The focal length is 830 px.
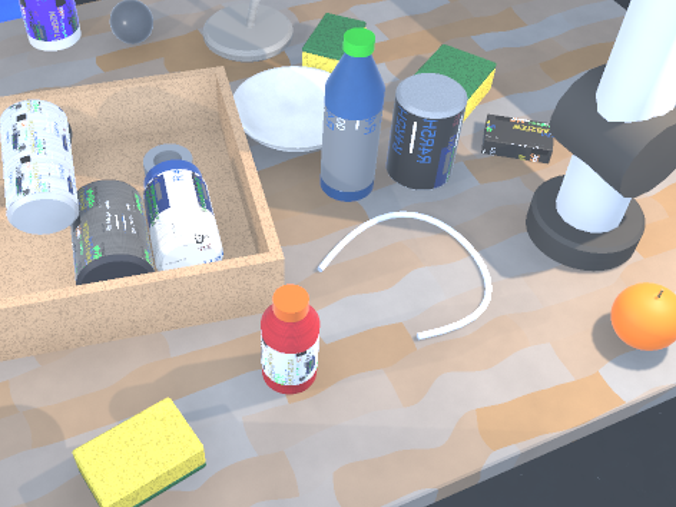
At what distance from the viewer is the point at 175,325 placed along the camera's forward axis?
2.562 ft

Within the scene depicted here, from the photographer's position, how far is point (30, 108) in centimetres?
78.6

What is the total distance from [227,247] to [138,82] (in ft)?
0.73

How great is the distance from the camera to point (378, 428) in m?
0.73

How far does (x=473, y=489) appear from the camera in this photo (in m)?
1.65

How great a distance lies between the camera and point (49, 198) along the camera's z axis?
2.432 ft

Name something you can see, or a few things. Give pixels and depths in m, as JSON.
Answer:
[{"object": "bowl", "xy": [284, 108], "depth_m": 1.007}, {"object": "jar", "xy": [181, 216], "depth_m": 0.787}, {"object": "ball", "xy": [131, 22], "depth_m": 1.045}]

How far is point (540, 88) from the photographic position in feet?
3.49

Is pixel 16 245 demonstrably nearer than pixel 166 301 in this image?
No

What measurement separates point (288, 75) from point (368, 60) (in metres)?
0.23

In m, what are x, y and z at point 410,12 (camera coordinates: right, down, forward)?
(0.100, -0.336, 1.165)

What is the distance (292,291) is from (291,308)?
18 millimetres

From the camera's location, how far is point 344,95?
0.81 metres

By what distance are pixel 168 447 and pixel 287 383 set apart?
0.12 meters

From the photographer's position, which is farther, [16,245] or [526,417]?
[16,245]

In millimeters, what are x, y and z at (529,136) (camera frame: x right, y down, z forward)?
(217, -133, 967)

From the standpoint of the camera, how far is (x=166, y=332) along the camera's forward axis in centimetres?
78.2
